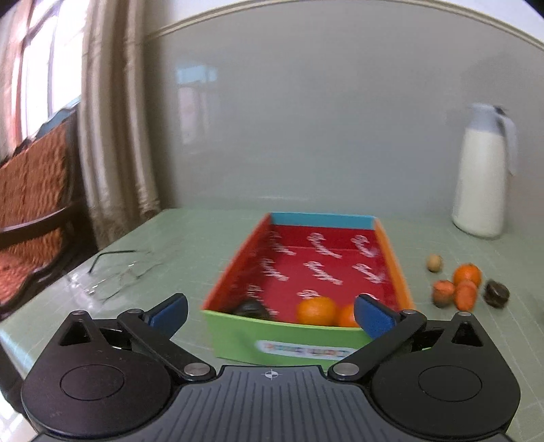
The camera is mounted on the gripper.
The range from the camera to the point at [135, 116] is 56.5 centimeters.
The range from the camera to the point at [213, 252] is 41.2 centimeters.
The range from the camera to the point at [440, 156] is 47.5 centimeters.
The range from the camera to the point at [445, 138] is 45.5 centimeters.
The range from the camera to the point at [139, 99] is 55.4 centimeters.
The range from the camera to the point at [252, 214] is 58.0 centimeters.
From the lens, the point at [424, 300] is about 26.7 centimeters away.
